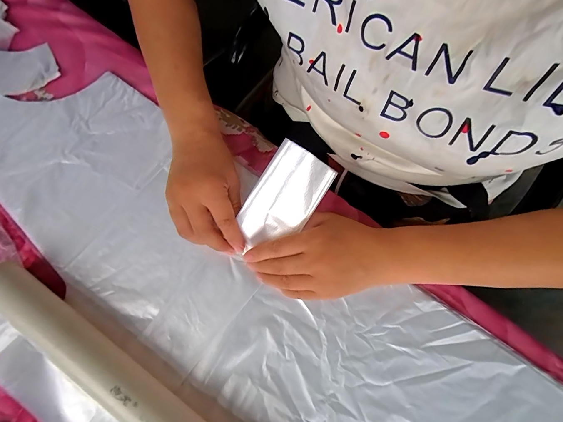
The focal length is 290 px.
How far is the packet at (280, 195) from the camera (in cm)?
27.7
